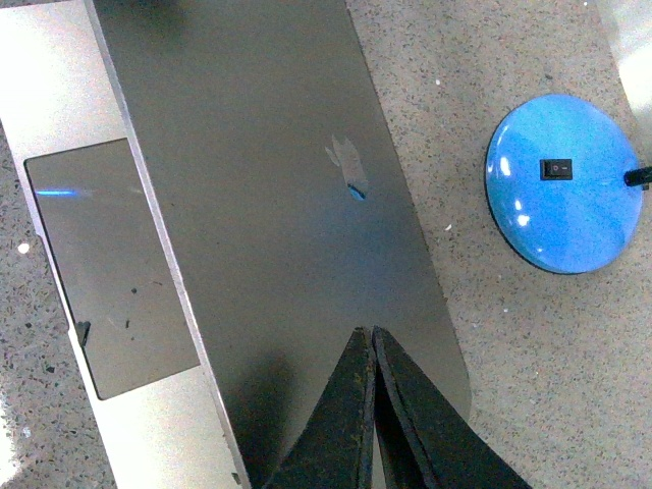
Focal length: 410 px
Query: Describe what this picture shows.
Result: A black gripper reaches in over a large dark grey panel with a silver edge, next to a glossy round blue object on a speckled surface.
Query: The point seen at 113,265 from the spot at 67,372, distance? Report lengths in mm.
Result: The distance is about 62 mm.
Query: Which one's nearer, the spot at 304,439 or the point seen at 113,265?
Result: Closer: the spot at 304,439
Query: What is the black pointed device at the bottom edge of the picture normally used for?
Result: It is a gripper, used for grasping and holding objects.
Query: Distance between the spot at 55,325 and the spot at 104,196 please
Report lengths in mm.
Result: Straight line: 75 mm.
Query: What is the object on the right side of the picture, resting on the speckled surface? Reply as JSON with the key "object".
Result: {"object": "glossy round blue object with a small black piece in the middle"}
